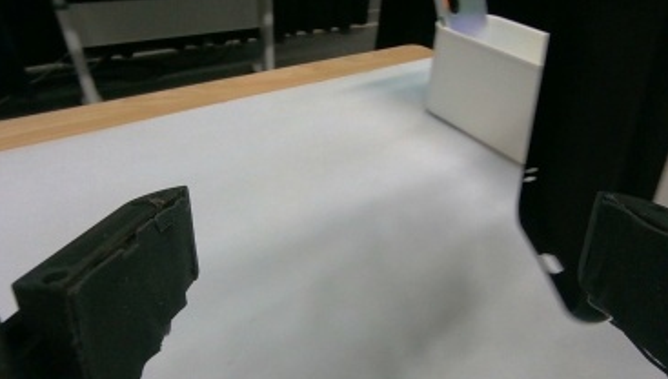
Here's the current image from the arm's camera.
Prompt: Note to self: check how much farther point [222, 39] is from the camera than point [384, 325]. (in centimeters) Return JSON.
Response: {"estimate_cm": 192.5}

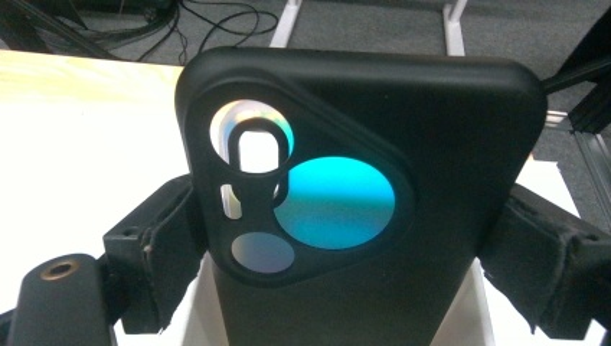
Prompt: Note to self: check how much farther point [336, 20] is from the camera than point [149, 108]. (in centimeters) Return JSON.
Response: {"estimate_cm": 119.2}

